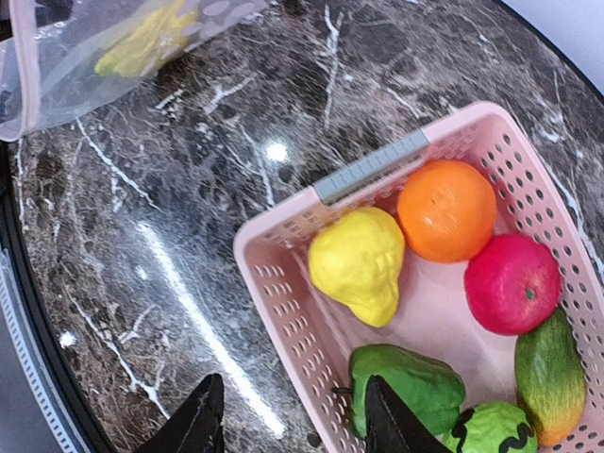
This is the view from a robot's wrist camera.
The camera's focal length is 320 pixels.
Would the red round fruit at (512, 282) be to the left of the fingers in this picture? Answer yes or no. No
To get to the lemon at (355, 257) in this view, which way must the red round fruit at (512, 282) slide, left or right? left
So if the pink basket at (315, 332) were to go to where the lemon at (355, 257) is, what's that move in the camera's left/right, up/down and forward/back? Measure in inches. right by 0.8, up by 2.7, back by 2.1
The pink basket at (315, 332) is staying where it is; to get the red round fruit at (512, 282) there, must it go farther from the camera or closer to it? farther
